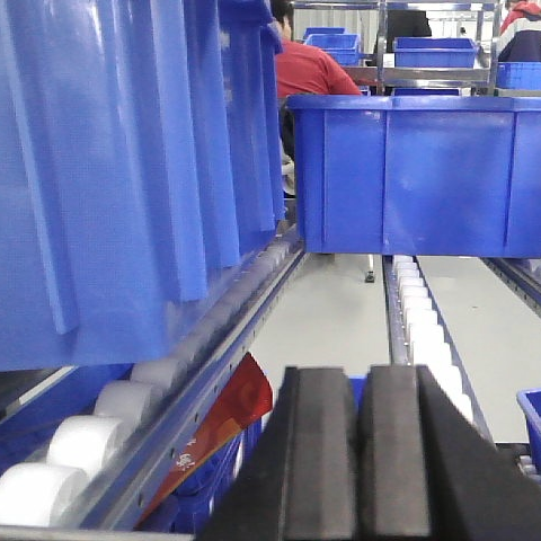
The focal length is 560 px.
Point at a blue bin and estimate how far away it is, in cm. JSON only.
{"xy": [488, 177], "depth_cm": 60.6}
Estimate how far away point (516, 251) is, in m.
0.61
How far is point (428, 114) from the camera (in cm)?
59.1
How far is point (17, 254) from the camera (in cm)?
22.6
